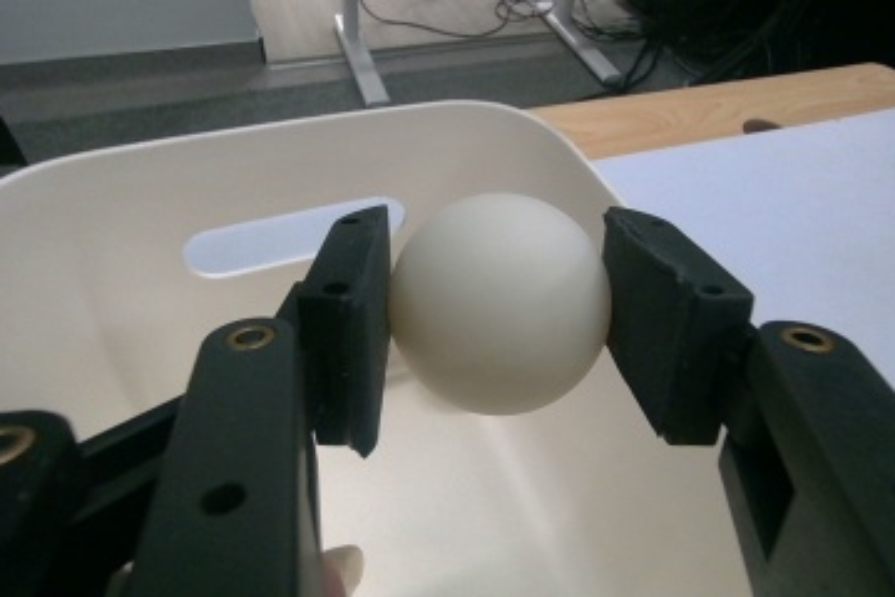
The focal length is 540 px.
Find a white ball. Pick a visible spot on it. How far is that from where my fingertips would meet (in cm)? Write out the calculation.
Where the fingertips would meet: pixel (485, 274), depth: about 10.8 cm
White ball: pixel (500, 279), depth: about 10.0 cm
Forward = object depth - fingertip depth = 10.0 - 10.8 = -0.8 cm
Right of the fingertips: about 0.3 cm
Down from the fingertips: about 0.1 cm
Total distance = sqrt(forward^2 + right^2 + down^2) = sqrt((-0.8)^2 + 0.3^2 + 0.1^2) = 0.9 cm
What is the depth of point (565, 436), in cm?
23.5
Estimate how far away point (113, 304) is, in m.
0.190
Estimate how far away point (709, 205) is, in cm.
40.3
